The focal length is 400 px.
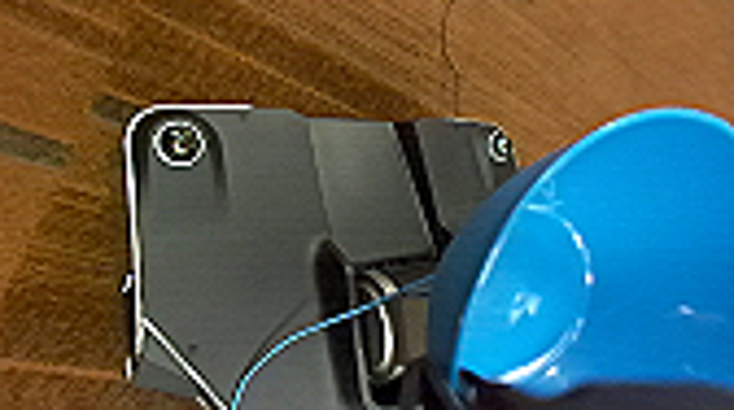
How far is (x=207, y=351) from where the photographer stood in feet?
1.385

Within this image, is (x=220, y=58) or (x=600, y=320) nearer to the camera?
(x=600, y=320)

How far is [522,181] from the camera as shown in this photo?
0.142 metres

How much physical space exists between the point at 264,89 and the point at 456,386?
0.774 metres

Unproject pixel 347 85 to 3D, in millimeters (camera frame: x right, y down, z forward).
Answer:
(-43, -265, 873)

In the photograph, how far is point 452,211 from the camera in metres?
0.649

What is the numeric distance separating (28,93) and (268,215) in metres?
0.433

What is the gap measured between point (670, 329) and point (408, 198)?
1.613 feet

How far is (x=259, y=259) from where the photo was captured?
470 millimetres

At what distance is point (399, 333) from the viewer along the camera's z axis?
1.473 feet

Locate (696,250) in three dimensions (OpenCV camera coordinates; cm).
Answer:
(14.0, 1.9, 16.8)

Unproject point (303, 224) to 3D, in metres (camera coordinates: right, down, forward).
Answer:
(-0.080, 0.025, 0.505)

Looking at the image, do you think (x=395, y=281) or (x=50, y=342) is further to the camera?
(x=50, y=342)

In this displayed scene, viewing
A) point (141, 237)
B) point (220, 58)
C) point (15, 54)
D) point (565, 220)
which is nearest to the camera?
point (565, 220)

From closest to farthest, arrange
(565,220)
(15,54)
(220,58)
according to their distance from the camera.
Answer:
(565,220)
(15,54)
(220,58)

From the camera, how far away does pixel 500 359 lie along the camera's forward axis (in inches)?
7.19

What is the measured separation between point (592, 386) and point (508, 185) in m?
0.070

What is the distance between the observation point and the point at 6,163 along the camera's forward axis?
1.855 feet

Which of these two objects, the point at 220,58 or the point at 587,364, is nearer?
the point at 587,364

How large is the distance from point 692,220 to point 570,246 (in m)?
0.047

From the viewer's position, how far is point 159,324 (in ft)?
1.358

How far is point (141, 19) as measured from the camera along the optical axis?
716 mm

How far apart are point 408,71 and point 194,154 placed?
2.189 feet
